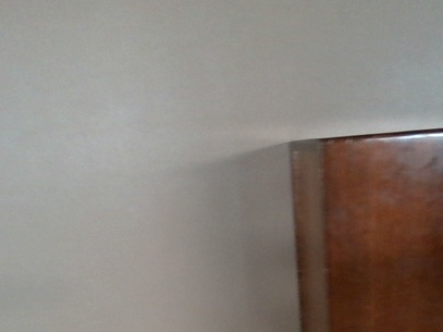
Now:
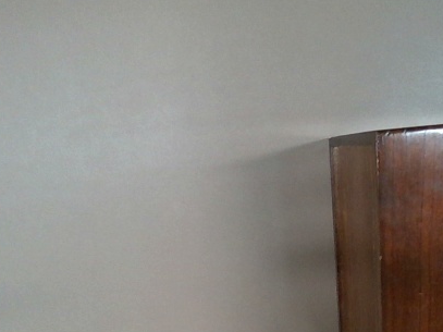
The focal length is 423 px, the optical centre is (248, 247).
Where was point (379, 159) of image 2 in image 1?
[322, 168]
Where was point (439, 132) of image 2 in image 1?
[384, 141]
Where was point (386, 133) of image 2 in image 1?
[329, 142]
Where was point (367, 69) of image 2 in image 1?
[328, 71]
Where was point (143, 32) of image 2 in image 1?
[96, 30]
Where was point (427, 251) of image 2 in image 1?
[373, 264]
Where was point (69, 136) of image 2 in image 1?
[21, 138]
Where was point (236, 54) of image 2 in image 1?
[193, 55]
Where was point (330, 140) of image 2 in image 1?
[290, 145]
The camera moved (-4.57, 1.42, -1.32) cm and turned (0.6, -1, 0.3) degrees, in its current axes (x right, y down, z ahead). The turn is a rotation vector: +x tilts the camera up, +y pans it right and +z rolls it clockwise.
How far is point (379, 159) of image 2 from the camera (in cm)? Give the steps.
Match in image 1: (322, 168)
Lens distortion: small
Without the rotation = (322, 168) rotated by (-0.6, 1, -0.3) degrees = (329, 172)
Shift in x = 329 - 379 = -50 px
Pixels from centre = 329 - 248 = 81 px
Depth = (focal length * move right - pixels from centre * move ahead) / shift = (423 * (-4.57) - 81 * (-1.32)) / (-50) = (-1933.11 - (-106.92)) / (-50) = -1826.19 / (-50) = 36.5 cm
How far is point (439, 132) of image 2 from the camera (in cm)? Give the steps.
Match in image 1: (384, 141)
Lens distortion: small
Without the rotation = (384, 141) rotated by (-0.6, 1, -0.3) degrees = (391, 144)
Shift in x = 391 - 439 = -48 px
Pixels from centre = 391 - 248 = 143 px
Depth = (focal length * move right - pixels from centre * move ahead) / shift = (423 * (-4.57) - 143 * (-1.32)) / (-48) = (-1933.11 - (-188.76)) / (-48) = -1744.35 / (-48) = 36.3 cm
